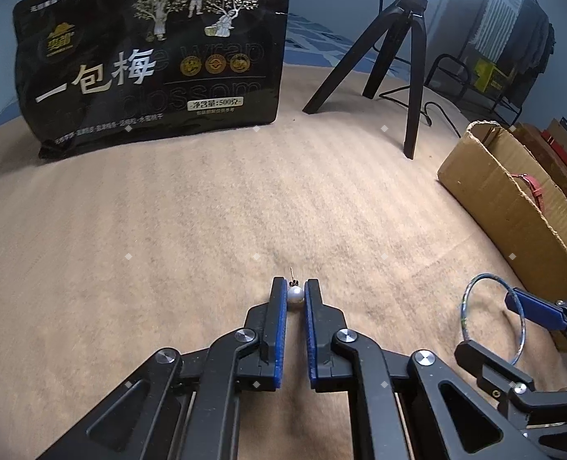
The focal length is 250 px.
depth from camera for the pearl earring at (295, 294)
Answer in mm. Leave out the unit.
123
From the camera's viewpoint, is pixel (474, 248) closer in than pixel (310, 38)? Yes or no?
Yes.
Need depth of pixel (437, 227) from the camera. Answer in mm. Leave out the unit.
175
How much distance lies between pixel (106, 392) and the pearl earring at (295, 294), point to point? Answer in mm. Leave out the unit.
108
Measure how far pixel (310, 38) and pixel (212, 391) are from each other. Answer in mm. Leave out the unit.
798
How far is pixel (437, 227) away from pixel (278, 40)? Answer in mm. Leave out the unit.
200
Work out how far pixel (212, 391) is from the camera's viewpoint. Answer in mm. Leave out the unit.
55
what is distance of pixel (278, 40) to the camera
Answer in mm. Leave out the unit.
166
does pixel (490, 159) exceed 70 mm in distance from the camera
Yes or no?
Yes.
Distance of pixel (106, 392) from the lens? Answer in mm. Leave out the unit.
78
